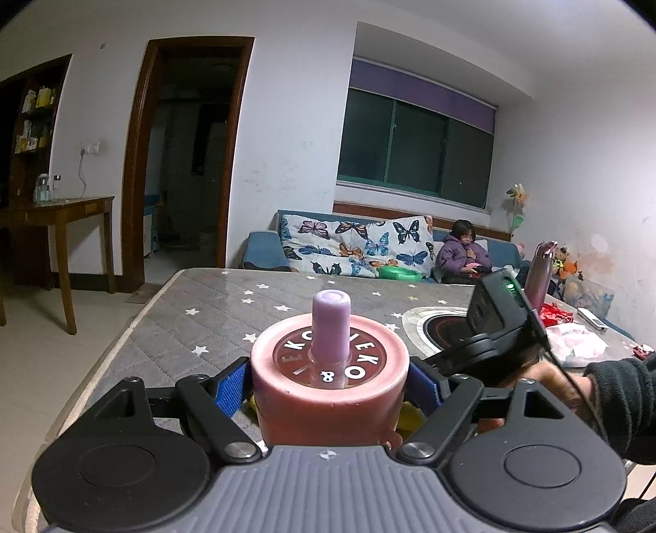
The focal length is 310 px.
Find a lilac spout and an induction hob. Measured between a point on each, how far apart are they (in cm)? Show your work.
Lilac spout: at (331, 326), depth ≈ 10.5 cm
Induction hob: at (435, 328), depth ≈ 52.0 cm
Offset in the image plane ≈ 19.6 cm
Depth offset = 52.0 - 10.5 = 41.5 cm
Distance = √(offset in the image plane² + depth offset²) = √(19.6² + 41.5²) = 45.9 cm
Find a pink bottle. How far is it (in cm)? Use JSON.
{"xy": [539, 271], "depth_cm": 56.2}
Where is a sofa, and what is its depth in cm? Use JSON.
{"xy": [349, 246], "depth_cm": 203.8}
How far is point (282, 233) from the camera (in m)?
1.958
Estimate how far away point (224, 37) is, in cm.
158.9
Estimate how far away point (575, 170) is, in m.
1.916
